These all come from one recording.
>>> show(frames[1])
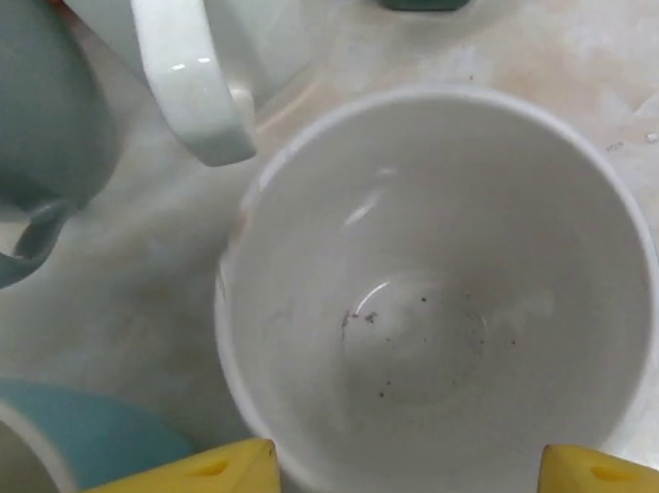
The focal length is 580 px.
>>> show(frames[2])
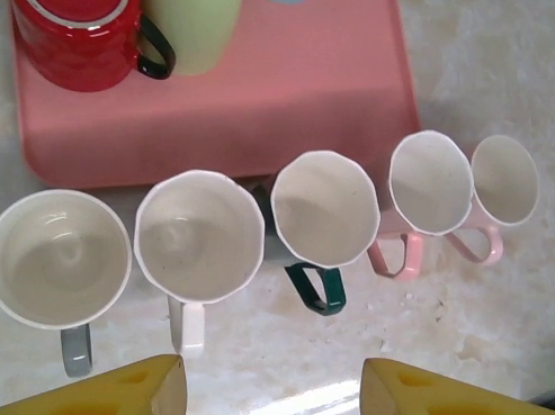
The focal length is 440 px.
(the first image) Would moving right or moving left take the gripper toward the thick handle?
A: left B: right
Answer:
A
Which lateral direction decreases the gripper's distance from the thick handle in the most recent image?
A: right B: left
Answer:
B
